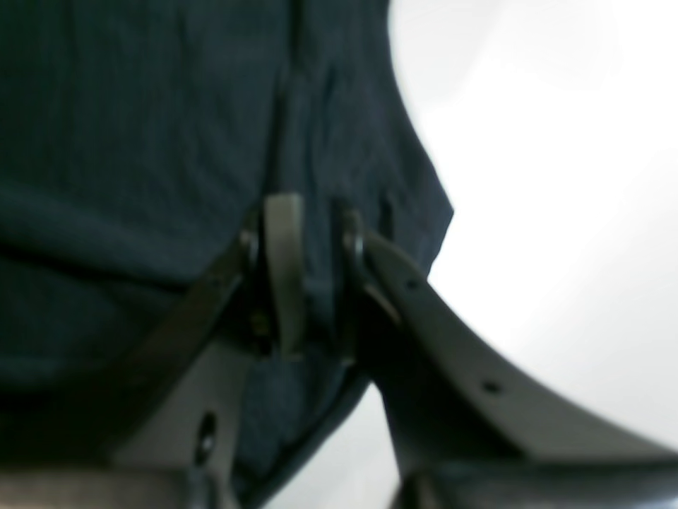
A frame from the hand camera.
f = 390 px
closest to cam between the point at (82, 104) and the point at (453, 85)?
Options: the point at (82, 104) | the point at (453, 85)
the point at (82, 104)
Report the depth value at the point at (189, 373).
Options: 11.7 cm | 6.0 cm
6.0 cm
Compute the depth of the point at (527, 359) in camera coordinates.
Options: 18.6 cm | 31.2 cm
18.6 cm
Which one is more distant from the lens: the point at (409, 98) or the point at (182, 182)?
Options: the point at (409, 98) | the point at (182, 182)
the point at (409, 98)
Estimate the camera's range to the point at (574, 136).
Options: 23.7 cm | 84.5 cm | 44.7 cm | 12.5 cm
23.7 cm
